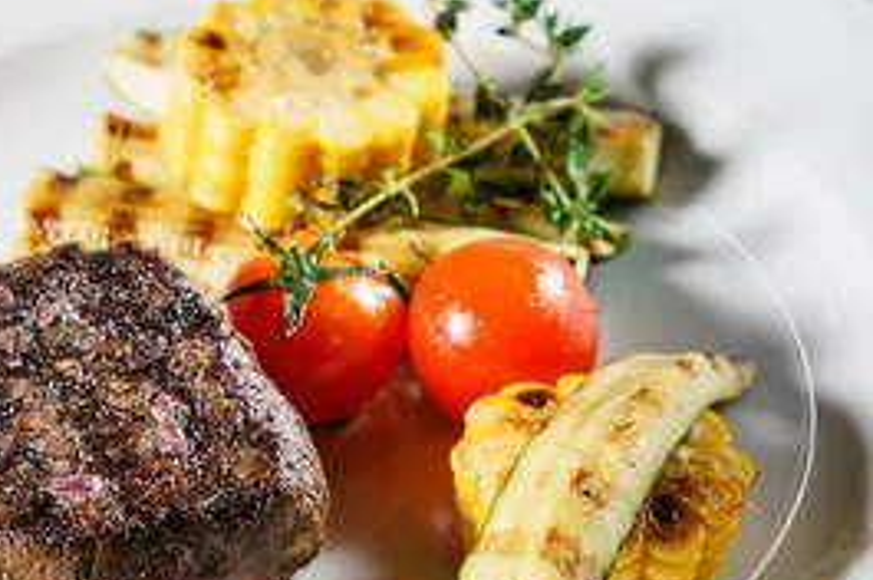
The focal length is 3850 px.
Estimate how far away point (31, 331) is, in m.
0.67
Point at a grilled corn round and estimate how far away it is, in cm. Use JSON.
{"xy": [660, 528], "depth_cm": 64.0}
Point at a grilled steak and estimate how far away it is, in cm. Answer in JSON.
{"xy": [67, 469], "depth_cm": 64.1}
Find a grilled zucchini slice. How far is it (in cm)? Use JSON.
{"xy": [591, 486], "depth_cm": 63.9}
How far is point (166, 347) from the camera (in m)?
0.66
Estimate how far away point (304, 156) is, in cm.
73.2
